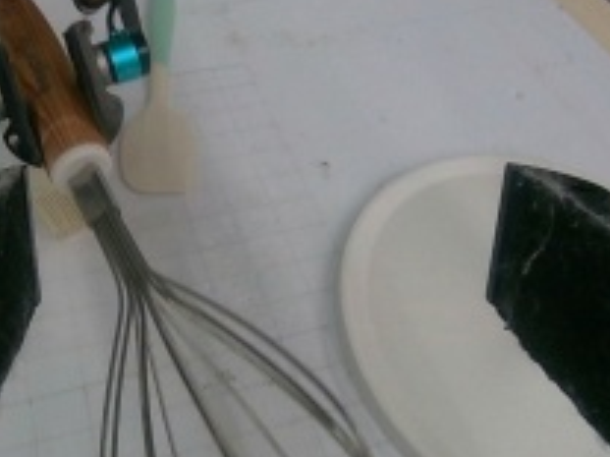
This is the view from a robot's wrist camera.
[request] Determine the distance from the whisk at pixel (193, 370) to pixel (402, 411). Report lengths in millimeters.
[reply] 94 millimeters
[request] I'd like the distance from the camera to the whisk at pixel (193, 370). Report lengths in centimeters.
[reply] 29.9 centimeters
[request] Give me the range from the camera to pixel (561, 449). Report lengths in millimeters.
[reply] 297 millimeters
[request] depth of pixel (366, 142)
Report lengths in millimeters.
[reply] 403 millimeters
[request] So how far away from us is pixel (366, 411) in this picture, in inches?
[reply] 11.9 inches
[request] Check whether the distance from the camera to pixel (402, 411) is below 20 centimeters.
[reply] no
